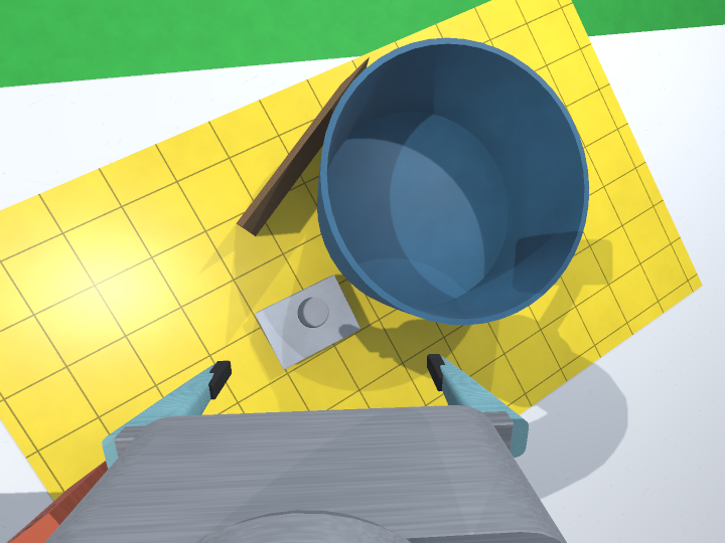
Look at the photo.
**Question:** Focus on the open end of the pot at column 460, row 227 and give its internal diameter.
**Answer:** 18 centimeters

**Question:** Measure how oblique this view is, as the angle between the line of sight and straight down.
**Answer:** 10°

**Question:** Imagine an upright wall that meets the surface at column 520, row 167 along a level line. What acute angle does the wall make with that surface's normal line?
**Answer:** 89°

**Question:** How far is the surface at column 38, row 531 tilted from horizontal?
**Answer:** 0°

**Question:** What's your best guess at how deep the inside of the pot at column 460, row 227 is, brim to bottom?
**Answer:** 8 centimeters

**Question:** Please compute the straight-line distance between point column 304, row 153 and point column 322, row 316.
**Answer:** 13 centimeters

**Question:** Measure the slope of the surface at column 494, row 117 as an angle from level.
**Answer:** 90°

